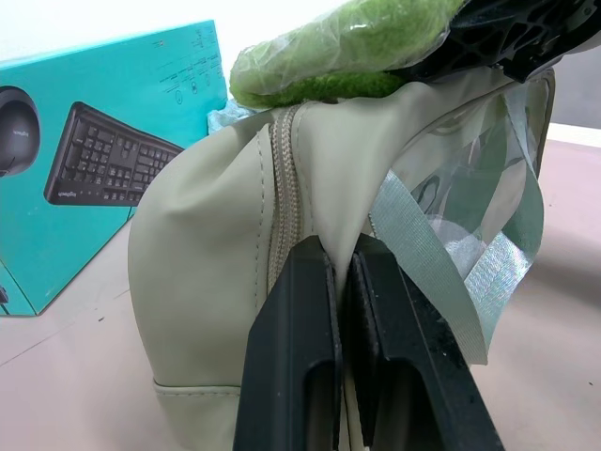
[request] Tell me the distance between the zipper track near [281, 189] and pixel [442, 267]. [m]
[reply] About 0.057 m, straight-line.
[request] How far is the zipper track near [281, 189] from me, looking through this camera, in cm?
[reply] The depth is 9.9 cm.
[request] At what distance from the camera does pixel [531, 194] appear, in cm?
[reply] It's about 20.3 cm away.
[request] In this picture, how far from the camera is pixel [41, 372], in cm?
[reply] It's 22.1 cm away.
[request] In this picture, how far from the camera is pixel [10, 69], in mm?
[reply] 233 mm from the camera.
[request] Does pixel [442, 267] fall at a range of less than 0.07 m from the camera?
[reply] No.
